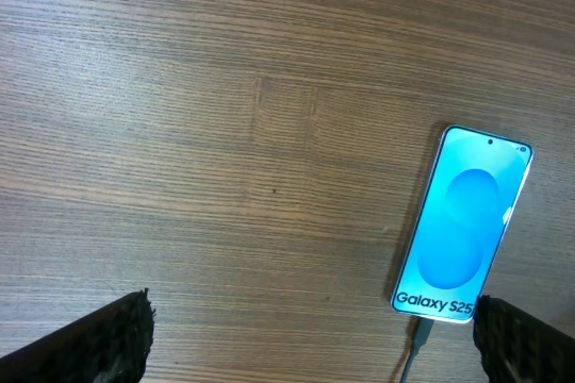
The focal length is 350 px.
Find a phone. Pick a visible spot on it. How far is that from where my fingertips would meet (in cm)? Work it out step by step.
Where the fingertips would meet: pixel (316, 314), depth ≈ 9.5 cm
Phone: pixel (481, 165), depth ≈ 24.4 cm
Forward = object depth - fingertip depth = 24.4 - 9.5 = 14.9 cm
Right of the fingertips ≈ 11.5 cm
Down from the fingertips ≈ -5.3 cm
Distance = √(forward² + right² + down²) = √(14.9² + 11.5² + (-5.3)²) = 19.6 cm
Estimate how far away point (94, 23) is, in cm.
20.6
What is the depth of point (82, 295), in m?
0.242
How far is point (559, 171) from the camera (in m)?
0.261
